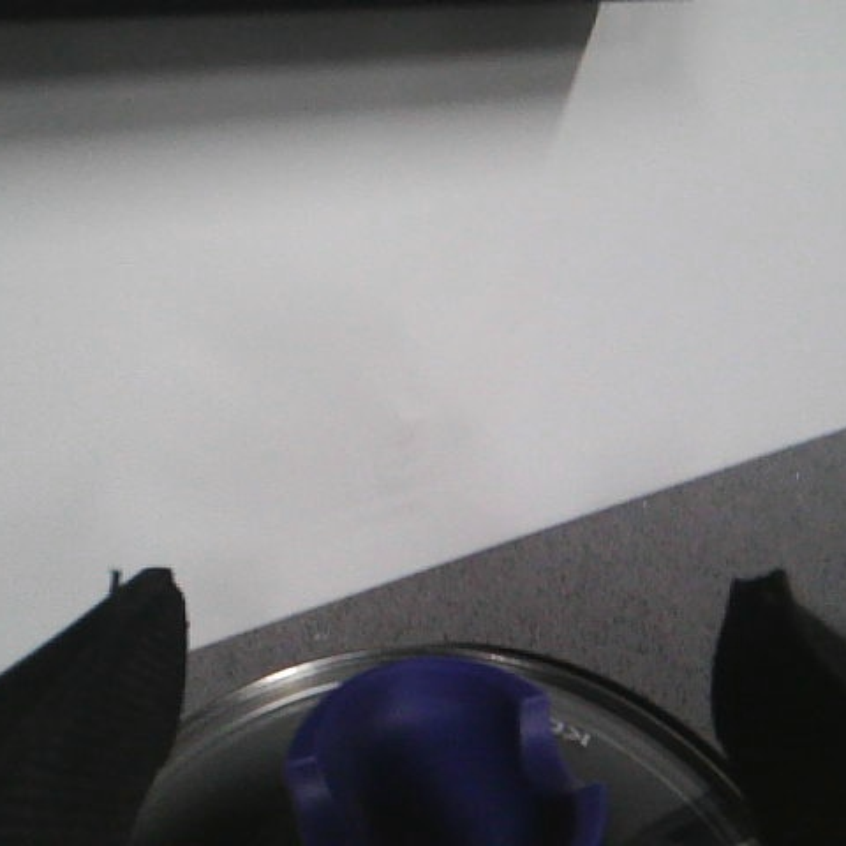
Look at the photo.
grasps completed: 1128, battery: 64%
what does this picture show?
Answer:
a gripper's two dark fingers on either side of a notched purple-blue piece on a round, metal-rimmed lid-like disc, with a grey surface and a white sheet-like area beyond.
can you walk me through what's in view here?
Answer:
a bluish-purple plastic piece with notches in its rim sits over a round, glassy-looking disc with a shiny metal edge at the bottom of the view. dark gripper fingers come in from the left and right. behind them is a speckled grey surface and a big plain white area, with a dark strip along the top.
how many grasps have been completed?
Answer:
1128 grasps
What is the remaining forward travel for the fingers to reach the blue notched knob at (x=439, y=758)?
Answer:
4.3cm
